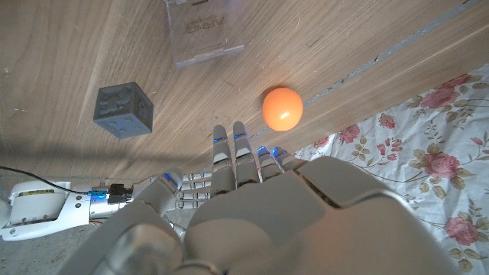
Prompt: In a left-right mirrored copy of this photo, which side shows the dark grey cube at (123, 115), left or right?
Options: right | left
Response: right

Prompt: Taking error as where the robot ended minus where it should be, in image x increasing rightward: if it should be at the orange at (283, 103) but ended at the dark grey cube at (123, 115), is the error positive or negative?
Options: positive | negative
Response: negative

